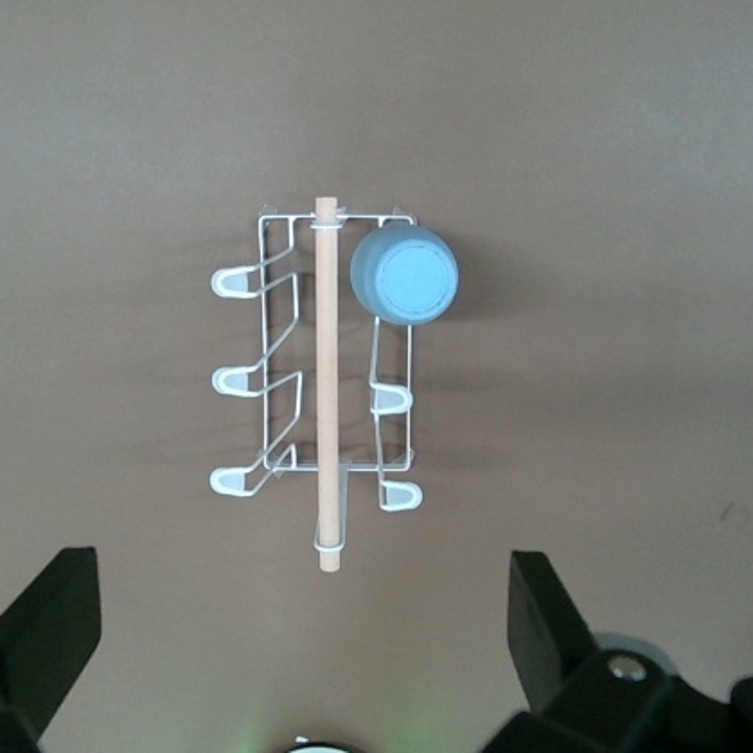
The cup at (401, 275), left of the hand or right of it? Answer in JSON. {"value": "right"}
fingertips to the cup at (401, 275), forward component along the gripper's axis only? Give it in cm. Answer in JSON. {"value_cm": 29.1}
